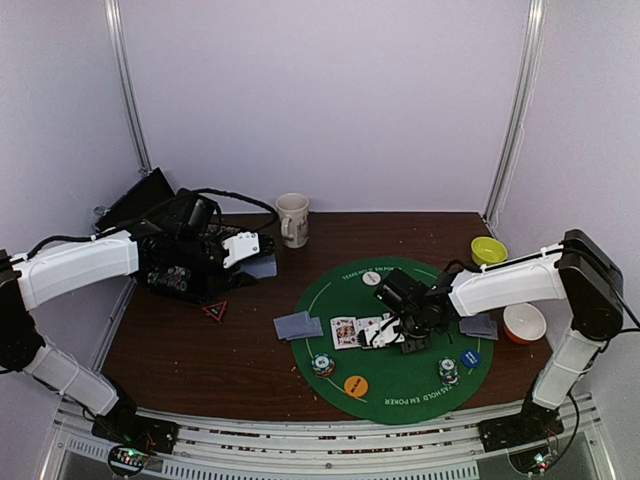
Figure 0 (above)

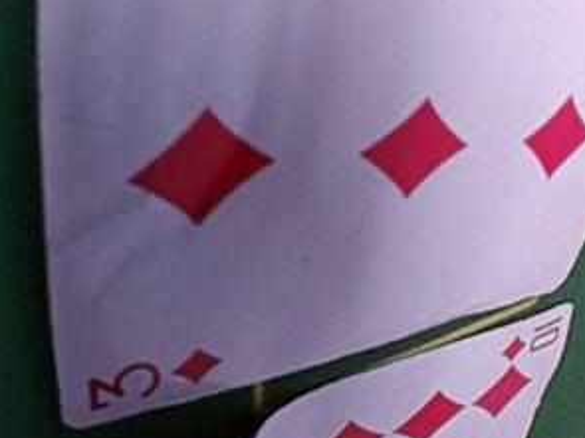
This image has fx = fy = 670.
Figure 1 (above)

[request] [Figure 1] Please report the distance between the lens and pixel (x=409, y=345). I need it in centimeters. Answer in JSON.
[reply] {"answer_cm": 9.4}
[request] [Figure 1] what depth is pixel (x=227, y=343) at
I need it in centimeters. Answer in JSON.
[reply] {"answer_cm": 7.5}
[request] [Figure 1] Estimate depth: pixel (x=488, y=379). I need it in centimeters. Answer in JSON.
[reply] {"answer_cm": 11.1}
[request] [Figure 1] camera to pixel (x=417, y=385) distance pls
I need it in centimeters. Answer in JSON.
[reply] {"answer_cm": 10.0}
